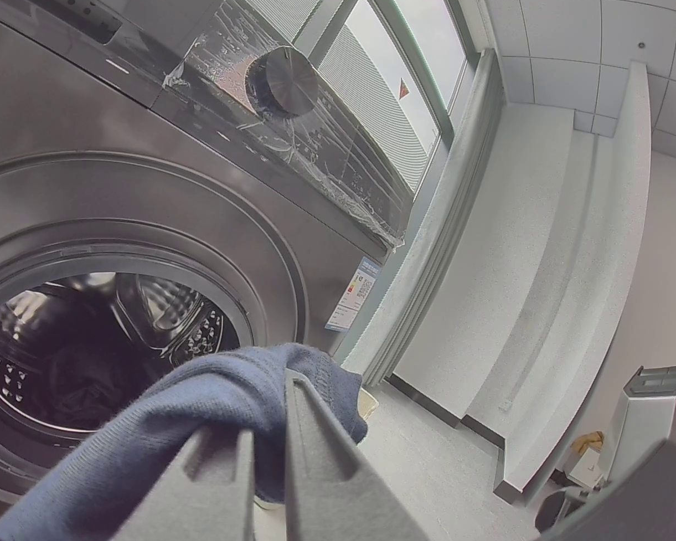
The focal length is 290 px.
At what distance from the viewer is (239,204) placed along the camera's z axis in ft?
0.740

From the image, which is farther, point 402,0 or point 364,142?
point 402,0

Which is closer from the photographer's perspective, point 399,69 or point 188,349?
point 188,349

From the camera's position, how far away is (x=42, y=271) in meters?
0.130

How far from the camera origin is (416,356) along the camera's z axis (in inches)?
98.34

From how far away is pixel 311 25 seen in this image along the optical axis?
36.09 inches

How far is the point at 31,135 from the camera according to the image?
0.309ft

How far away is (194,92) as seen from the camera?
0.152 meters

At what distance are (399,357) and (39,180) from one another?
2617 mm

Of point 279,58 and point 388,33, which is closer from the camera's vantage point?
point 279,58

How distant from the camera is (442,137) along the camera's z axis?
2133 mm

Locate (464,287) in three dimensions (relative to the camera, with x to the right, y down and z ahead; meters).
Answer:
(1.064, 0.156, 2.425)

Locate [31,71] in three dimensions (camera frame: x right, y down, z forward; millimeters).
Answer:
(-169, -111, 76)

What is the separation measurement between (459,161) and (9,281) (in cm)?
231.7

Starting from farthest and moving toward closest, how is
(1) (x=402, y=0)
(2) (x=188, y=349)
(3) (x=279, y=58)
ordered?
(1) (x=402, y=0)
(2) (x=188, y=349)
(3) (x=279, y=58)

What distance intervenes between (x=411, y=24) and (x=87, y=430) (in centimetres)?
220.8

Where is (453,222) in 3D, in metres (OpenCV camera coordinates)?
(0.898, -0.344, 2.197)

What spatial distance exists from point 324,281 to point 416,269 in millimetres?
1731

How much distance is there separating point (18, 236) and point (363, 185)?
32.6 centimetres

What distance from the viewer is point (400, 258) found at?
203.2 cm

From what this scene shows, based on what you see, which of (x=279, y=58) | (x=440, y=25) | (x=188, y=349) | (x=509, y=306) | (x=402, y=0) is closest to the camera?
(x=279, y=58)

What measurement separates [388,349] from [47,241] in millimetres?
2195

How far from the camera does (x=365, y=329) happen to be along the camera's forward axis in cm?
202.9
